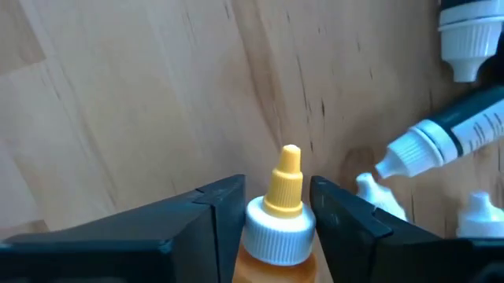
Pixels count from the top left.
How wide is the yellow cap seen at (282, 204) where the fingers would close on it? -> 0.4 in
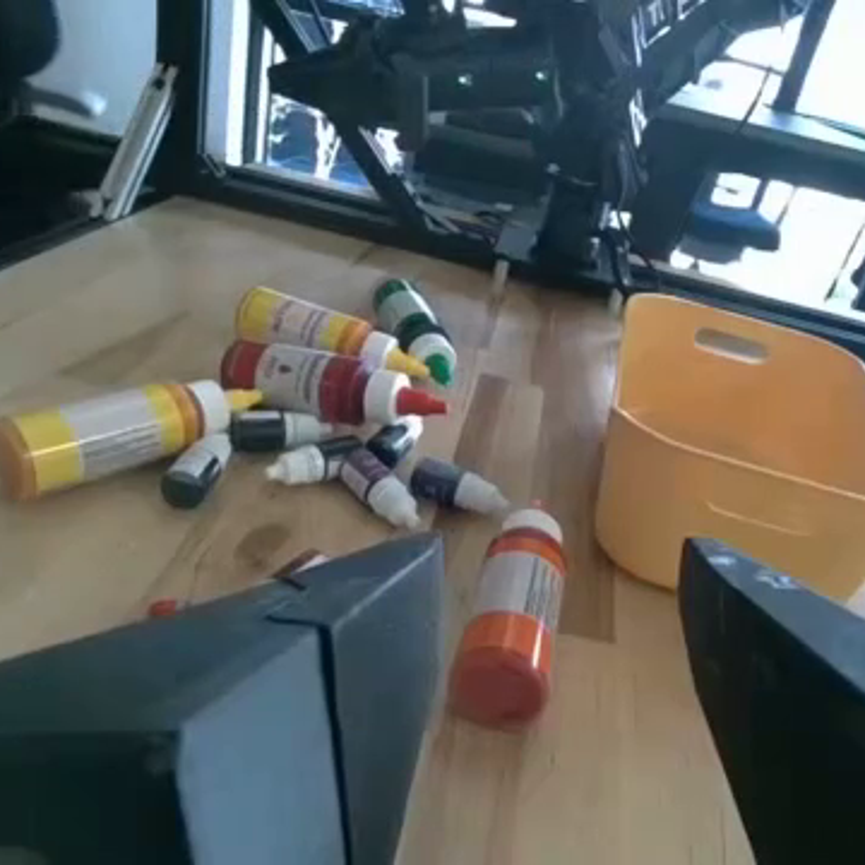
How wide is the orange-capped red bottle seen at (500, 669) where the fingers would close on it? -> 1.2 in
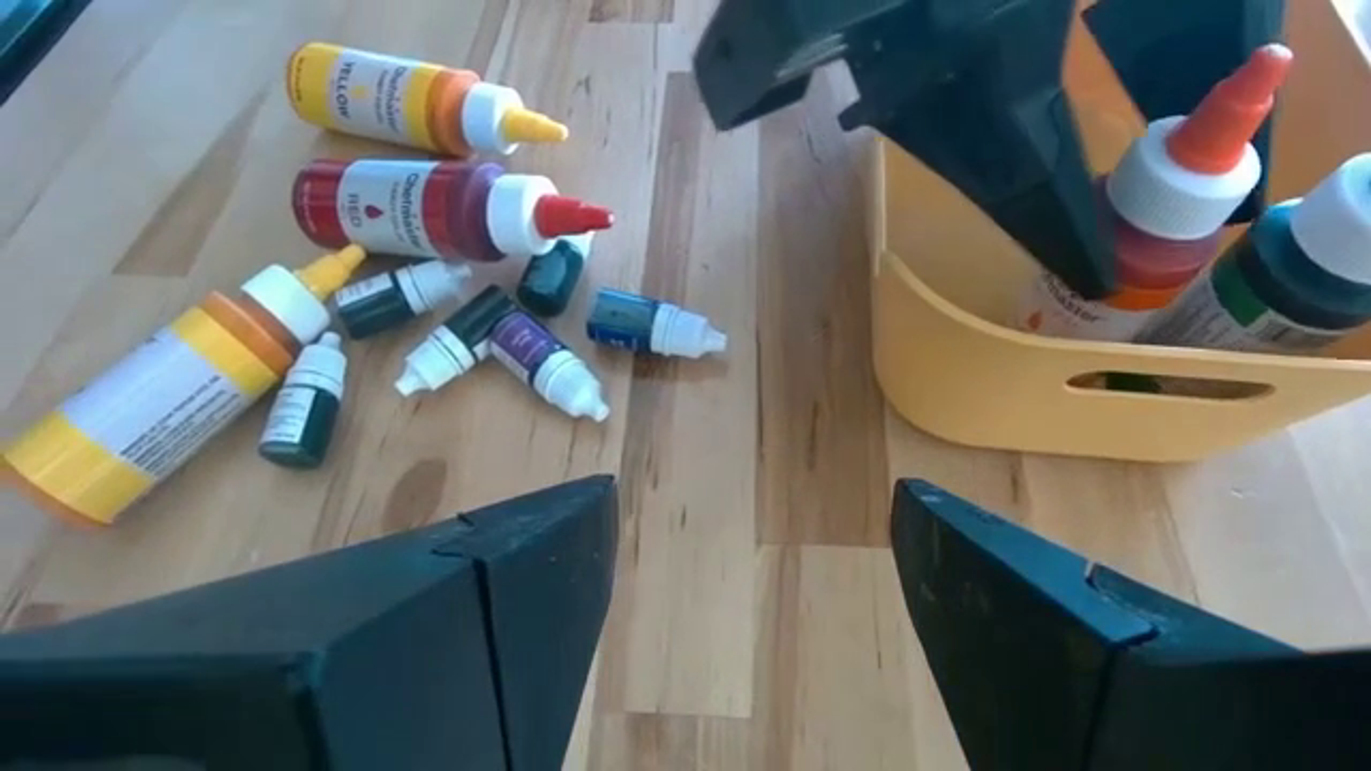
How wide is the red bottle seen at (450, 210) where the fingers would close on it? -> 1.3 in
